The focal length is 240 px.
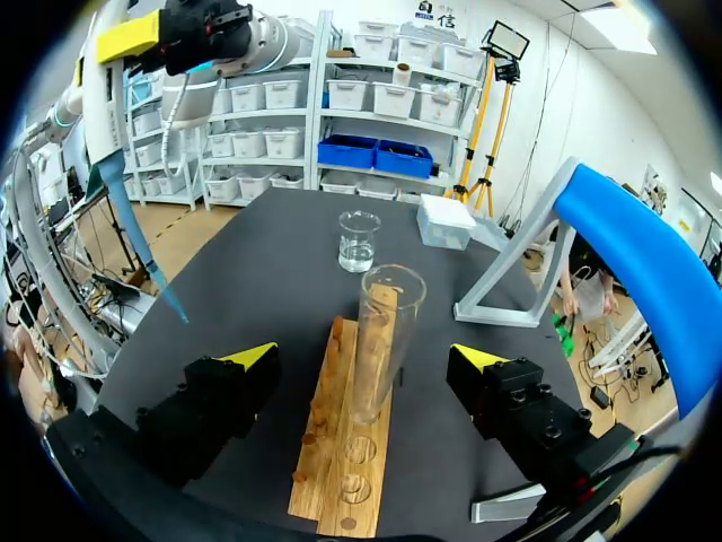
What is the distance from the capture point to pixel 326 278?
1.235 feet

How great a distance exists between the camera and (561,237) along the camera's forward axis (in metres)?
0.235

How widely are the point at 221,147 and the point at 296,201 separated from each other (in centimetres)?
183.5

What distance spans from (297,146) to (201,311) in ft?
5.751

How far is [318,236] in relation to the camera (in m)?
0.471

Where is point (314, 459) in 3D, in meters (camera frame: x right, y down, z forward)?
(-0.046, 0.176, 0.158)

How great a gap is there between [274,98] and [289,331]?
1.861 meters

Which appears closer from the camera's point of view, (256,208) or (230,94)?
(256,208)

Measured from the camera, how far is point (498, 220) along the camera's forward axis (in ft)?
7.606

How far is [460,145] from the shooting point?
1842mm

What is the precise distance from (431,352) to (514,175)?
2446 millimetres

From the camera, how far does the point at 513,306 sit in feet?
1.196

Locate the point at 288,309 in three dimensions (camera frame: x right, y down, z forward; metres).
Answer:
(-0.108, 0.064, 0.316)

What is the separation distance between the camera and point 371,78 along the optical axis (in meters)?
1.577

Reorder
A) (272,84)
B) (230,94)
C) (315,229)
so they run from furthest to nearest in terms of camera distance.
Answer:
(230,94) > (272,84) > (315,229)

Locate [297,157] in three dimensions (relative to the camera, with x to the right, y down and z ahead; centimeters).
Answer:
(-55.5, -86.5, 175.0)

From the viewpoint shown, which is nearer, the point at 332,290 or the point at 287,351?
the point at 287,351

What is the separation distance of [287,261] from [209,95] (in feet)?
1.055

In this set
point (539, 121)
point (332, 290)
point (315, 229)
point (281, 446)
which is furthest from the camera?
point (539, 121)

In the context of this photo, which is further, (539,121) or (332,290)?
(539,121)

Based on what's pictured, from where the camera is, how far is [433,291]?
37.6 cm

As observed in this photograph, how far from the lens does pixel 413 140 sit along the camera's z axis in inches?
78.49

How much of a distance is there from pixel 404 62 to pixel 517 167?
151.4cm
